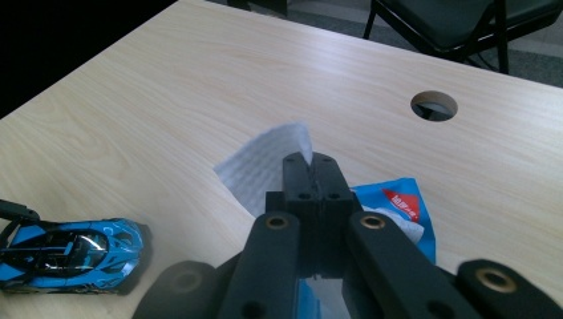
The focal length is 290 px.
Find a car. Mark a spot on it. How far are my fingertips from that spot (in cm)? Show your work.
Where the fingertips would meet: pixel (303, 176), depth: about 11.2 cm
Car: pixel (77, 257), depth: about 26.0 cm
Ahead = object depth - fingertip depth = 26.0 - 11.2 = 14.8 cm
Right of the fingertips: about -19.4 cm
Down from the fingertips: about 8.3 cm
Straight-line distance = sqrt(ahead^2 + right^2 + down^2) = sqrt(14.8^2 + (-19.4)^2 + 8.3^2) = 25.8 cm
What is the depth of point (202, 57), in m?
0.464
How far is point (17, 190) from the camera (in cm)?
36.2
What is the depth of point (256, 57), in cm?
44.0
